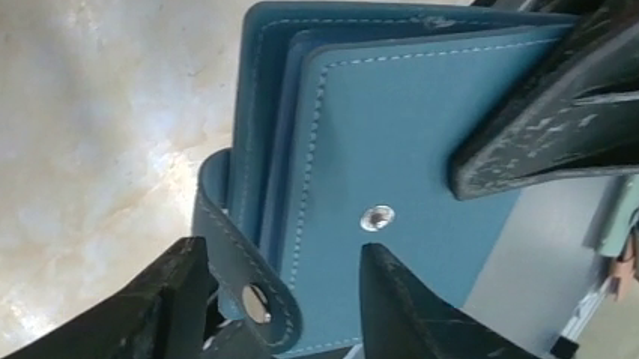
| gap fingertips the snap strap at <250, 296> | 20 millimeters |
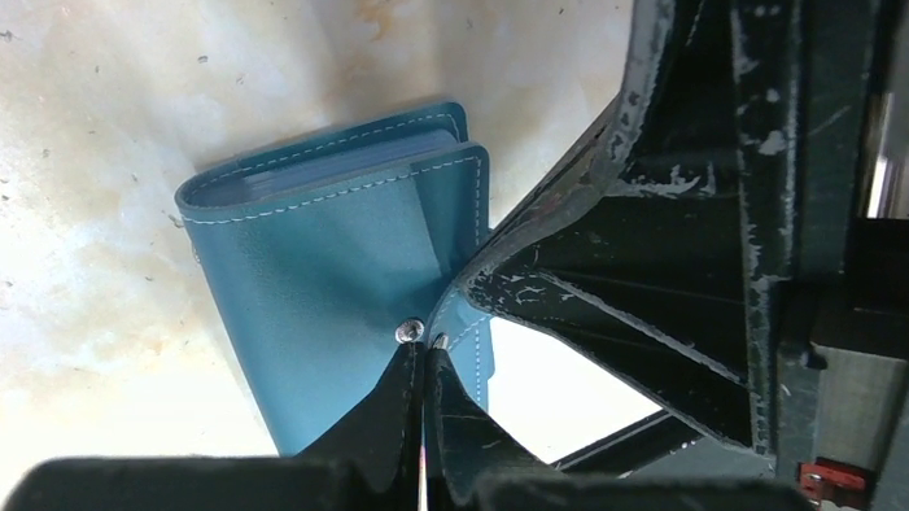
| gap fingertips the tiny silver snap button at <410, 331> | 10 millimeters |
